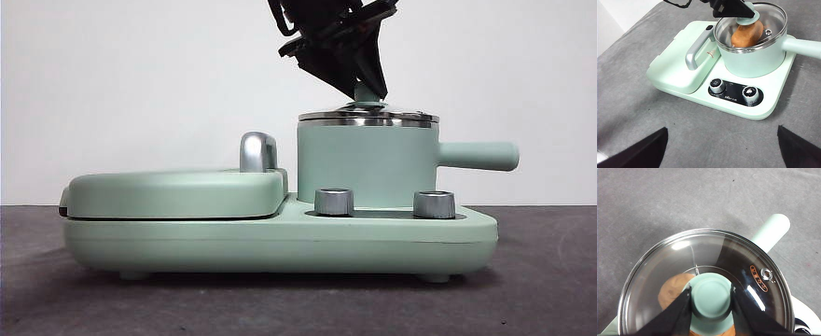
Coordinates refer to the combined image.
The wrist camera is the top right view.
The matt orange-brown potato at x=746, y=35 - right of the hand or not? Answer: yes
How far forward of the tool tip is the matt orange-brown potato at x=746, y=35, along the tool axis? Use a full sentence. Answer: Along where the gripper points, the separation between its tips and the matt orange-brown potato at x=746, y=35 is 29 centimetres.
